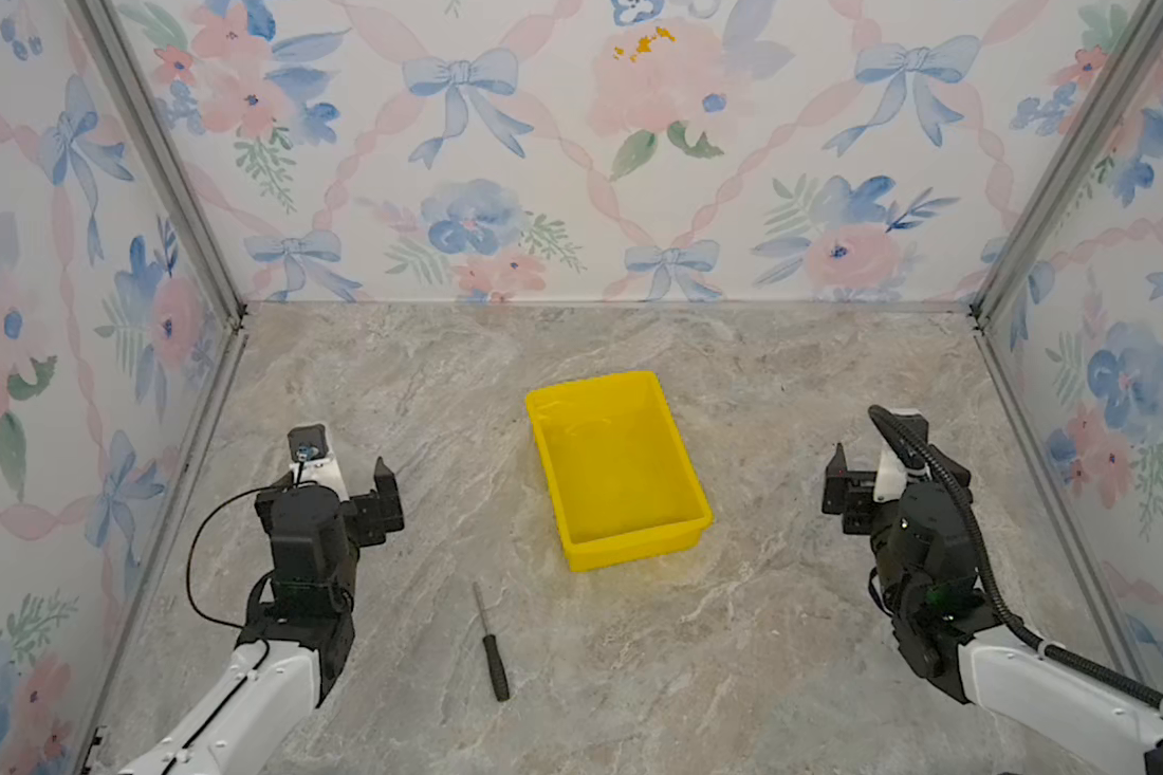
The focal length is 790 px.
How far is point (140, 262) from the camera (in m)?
1.018
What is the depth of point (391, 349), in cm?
117.4
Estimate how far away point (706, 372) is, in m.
1.149
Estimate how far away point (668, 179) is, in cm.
109.2
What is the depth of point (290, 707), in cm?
57.6
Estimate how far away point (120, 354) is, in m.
0.972
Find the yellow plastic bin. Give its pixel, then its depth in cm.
(634, 494), 100.1 cm
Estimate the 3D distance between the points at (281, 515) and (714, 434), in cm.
60.6
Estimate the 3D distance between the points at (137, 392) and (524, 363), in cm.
51.2
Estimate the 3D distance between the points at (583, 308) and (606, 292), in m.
0.052
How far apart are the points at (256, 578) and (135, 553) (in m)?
0.188
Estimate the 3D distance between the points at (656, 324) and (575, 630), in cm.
49.9
